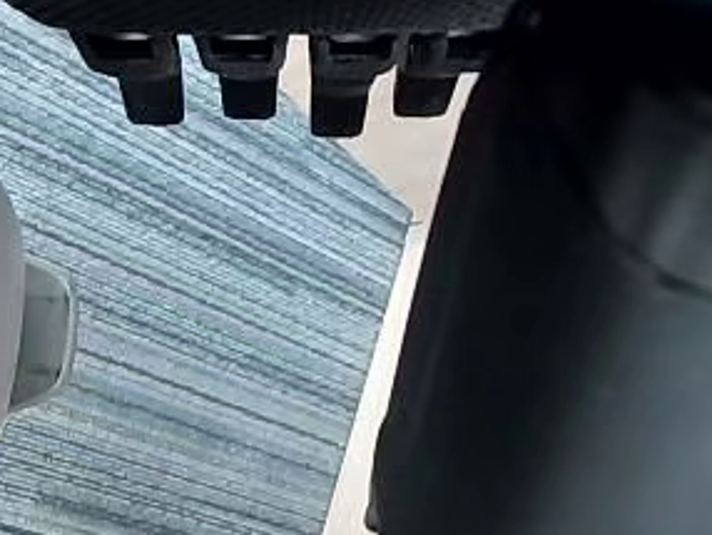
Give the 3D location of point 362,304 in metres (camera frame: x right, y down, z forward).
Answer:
(0.004, 0.032, 0.651)

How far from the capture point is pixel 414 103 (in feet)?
0.430

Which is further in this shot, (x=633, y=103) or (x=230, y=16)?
(x=230, y=16)

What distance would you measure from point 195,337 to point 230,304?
3.9cm

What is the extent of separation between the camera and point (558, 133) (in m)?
0.050

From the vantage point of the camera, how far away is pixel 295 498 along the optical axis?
594 millimetres

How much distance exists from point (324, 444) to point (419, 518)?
56.5cm

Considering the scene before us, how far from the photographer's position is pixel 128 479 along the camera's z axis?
50.8 centimetres

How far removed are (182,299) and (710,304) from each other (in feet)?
1.703

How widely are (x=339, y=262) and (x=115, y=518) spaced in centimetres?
27.3

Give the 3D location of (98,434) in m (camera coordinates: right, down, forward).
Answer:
(-0.178, 0.115, 0.496)

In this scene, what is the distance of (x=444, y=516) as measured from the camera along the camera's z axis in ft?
0.206

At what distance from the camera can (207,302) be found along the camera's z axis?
55.7cm

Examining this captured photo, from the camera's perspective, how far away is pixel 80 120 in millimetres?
507

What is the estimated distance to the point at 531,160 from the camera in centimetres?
5.2

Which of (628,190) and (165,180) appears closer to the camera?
(628,190)

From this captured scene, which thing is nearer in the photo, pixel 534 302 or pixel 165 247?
pixel 534 302

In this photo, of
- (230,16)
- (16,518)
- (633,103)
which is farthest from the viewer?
(16,518)

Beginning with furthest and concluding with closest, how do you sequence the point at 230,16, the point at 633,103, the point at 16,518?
the point at 16,518 > the point at 230,16 > the point at 633,103

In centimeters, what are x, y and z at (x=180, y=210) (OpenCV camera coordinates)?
(-13.3, -4.4, 54.9)

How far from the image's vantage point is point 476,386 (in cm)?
5.8

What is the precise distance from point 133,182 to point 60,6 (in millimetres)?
479

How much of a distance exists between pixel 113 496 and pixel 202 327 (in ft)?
0.444
